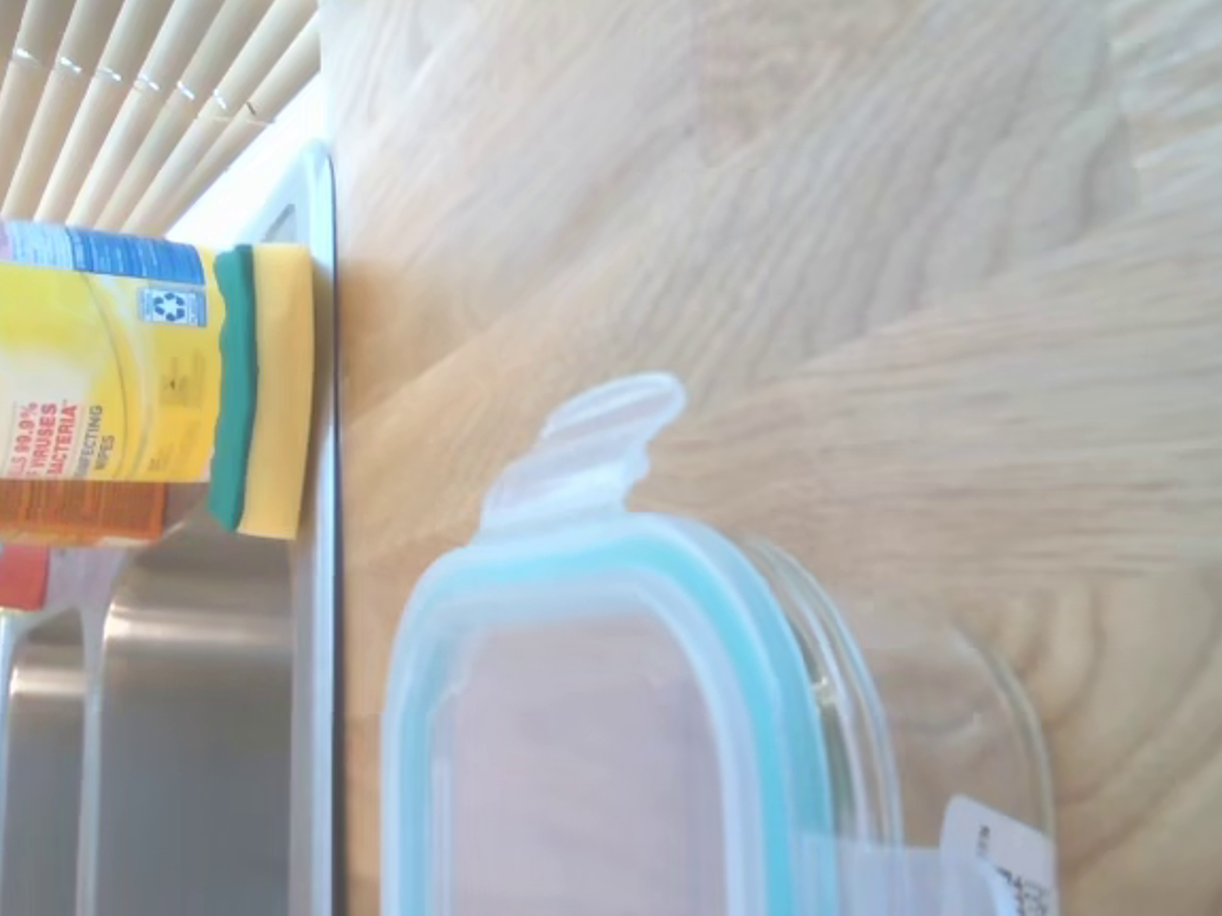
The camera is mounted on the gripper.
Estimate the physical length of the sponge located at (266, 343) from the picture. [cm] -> 10.3
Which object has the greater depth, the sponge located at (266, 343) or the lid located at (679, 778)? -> sponge
